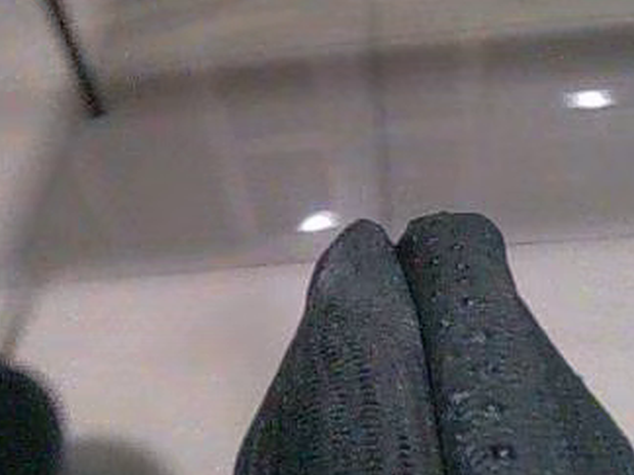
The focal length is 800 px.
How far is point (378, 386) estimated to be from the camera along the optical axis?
6.4 cm

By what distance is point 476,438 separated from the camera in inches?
2.39

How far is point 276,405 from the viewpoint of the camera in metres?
0.068

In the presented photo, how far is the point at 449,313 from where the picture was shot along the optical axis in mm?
72

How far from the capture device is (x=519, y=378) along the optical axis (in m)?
0.065

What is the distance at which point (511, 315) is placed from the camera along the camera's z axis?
0.237 feet

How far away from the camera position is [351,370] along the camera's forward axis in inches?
2.60
